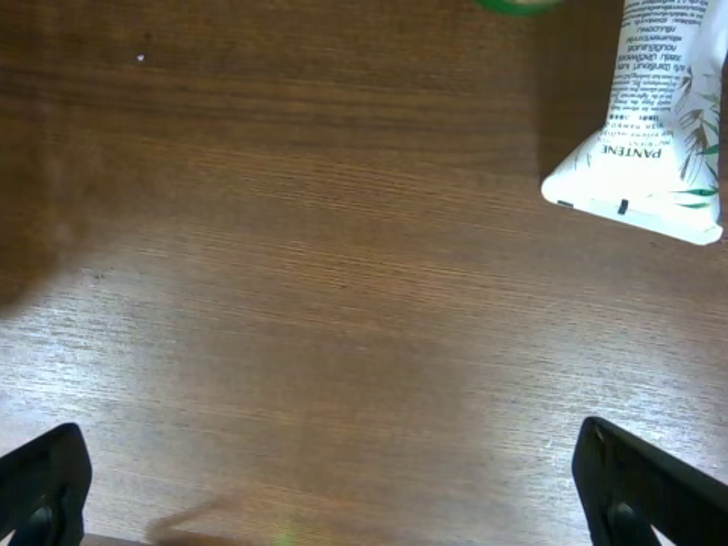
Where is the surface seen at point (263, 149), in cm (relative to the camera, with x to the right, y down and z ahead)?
(-5.3, -6.5, 25.7)

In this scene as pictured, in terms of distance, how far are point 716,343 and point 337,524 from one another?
256 mm

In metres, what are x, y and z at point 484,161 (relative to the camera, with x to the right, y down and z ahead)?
(0.061, -0.057, 0.255)

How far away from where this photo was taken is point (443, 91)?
246mm

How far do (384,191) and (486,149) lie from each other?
0.06m

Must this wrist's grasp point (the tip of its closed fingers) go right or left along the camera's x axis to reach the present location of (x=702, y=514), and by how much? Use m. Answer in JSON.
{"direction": "right", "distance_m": 0.050}

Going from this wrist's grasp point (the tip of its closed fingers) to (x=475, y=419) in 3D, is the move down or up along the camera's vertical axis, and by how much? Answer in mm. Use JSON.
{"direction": "down", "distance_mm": 55}

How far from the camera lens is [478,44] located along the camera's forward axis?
0.24 metres

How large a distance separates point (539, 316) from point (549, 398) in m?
0.05

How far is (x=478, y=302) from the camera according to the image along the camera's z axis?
27.9 centimetres

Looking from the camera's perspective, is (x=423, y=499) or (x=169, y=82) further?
(x=423, y=499)

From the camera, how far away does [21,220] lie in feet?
0.90

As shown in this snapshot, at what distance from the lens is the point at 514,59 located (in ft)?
0.79

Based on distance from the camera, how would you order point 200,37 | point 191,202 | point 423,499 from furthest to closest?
1. point 423,499
2. point 191,202
3. point 200,37

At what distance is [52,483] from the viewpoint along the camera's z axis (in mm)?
83

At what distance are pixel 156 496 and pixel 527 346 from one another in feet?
0.88

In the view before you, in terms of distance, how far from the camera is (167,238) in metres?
0.28

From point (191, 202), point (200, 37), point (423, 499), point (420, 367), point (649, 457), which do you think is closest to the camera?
point (649, 457)

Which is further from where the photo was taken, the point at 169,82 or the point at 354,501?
the point at 354,501

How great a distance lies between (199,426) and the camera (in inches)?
12.36

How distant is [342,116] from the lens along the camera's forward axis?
0.25m

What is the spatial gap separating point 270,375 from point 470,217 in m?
0.15

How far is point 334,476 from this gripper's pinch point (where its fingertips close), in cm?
24.8

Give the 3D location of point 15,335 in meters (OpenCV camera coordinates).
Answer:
(-0.223, 0.040, 0.300)

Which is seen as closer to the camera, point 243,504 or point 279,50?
point 279,50

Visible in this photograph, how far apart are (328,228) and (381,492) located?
0.18 metres

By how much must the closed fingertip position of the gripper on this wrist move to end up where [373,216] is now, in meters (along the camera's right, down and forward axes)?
(0.012, -0.065, 0.172)
